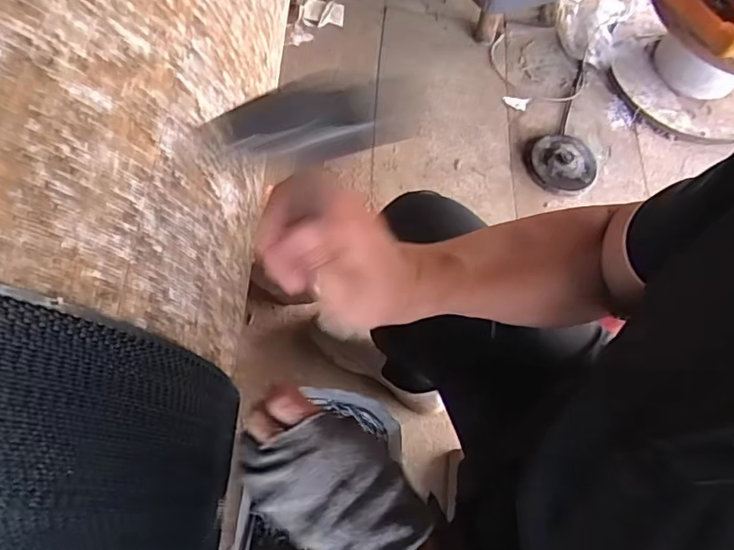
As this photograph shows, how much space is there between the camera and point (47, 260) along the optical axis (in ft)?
1.077

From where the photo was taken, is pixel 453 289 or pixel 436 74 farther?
pixel 436 74

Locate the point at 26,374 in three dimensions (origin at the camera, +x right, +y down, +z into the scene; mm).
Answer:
(-188, 55, 302)

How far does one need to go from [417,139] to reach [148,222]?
0.859 m

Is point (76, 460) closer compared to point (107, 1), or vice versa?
point (76, 460)

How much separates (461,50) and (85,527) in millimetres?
1289

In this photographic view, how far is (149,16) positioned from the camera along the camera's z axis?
433 millimetres

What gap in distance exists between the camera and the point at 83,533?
0.313 m

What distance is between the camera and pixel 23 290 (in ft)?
1.026

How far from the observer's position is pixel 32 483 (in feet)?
0.962

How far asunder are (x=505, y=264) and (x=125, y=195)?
0.282m

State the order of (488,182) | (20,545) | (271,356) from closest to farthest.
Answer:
(20,545), (271,356), (488,182)

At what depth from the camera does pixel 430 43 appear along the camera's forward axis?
1352 mm

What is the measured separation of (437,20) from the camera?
1.357 metres

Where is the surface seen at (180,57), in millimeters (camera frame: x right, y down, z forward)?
(-155, -180, 456)

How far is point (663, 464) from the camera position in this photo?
0.819ft

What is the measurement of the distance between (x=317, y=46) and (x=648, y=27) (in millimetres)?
797

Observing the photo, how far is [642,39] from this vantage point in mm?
1314

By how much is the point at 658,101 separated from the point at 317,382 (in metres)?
0.995

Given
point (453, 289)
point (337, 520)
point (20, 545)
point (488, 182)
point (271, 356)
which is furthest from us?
point (488, 182)

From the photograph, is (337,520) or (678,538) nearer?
(678,538)

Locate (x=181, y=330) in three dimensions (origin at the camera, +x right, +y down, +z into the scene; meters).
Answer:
(-0.142, 0.043, 0.419)

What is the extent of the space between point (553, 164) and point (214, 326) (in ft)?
2.989
